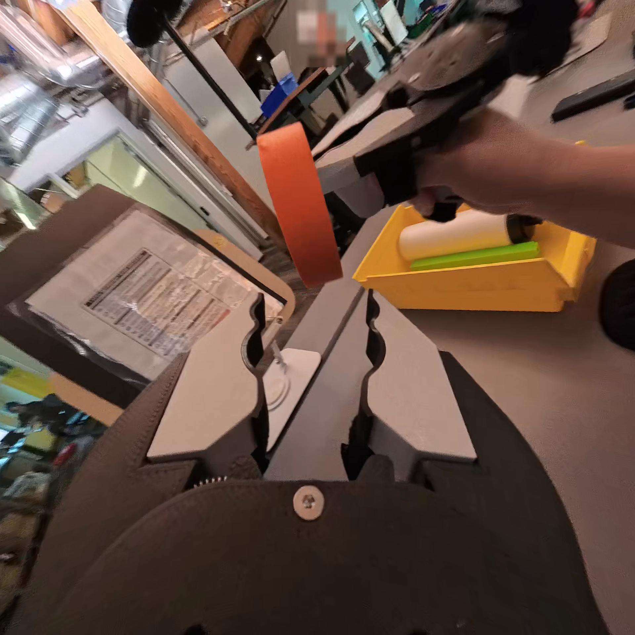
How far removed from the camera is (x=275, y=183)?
132 millimetres

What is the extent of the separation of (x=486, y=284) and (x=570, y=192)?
0.18 m

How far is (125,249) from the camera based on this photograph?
1.405 feet

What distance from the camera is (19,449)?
4061 millimetres

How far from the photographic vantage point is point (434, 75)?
0.518ft

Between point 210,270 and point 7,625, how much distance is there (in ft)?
12.74

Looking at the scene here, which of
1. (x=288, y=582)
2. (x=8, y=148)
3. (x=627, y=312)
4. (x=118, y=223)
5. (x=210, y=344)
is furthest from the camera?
(x=8, y=148)

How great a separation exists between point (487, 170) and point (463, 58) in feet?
0.20

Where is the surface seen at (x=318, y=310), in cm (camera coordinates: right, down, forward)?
(0.2, -1.9, 70.7)

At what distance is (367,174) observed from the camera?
174mm

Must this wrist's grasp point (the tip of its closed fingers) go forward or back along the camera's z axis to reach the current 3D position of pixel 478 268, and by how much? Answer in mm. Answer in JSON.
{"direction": "forward", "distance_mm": 164}

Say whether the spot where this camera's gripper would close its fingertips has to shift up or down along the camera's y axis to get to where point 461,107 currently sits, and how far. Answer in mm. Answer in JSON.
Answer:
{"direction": "up", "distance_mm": 100}

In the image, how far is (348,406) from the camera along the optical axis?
0.44 meters

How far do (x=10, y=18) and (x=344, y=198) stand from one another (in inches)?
143.16

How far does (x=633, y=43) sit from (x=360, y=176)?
3.047 feet

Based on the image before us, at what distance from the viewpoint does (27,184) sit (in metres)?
2.78

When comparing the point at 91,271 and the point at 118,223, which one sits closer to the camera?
the point at 91,271

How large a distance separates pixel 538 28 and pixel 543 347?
294mm

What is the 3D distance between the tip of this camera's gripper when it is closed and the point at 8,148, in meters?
3.60

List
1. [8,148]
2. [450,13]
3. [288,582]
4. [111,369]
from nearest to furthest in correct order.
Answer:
[288,582], [111,369], [8,148], [450,13]

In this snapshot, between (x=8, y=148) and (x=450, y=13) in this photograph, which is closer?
(x=8, y=148)

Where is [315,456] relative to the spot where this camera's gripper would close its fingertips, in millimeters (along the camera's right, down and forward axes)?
(-3, 231, 262)

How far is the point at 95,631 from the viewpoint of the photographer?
0.121ft

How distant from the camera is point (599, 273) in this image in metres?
0.33

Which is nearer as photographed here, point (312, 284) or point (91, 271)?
point (312, 284)

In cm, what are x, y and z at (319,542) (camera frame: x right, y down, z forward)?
(0.0, 3.8, 4.5)

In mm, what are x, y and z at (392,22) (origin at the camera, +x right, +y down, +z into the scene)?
(729, -2878, 2604)
